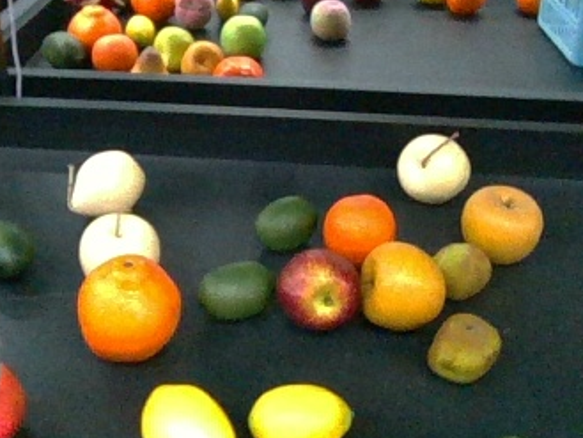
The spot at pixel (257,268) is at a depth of 726 mm.
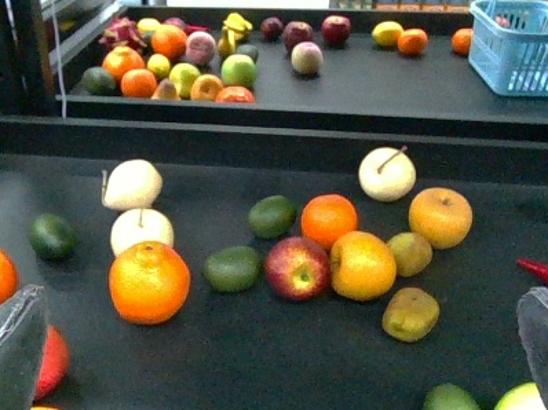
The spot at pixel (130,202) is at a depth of 833 mm.
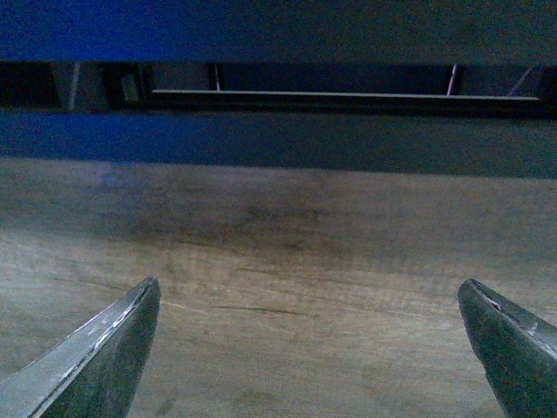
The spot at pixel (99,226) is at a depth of 211 mm.
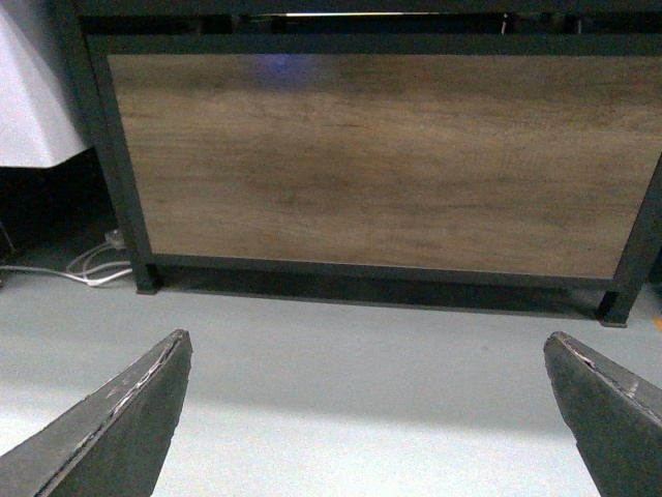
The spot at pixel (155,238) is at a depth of 876 mm.
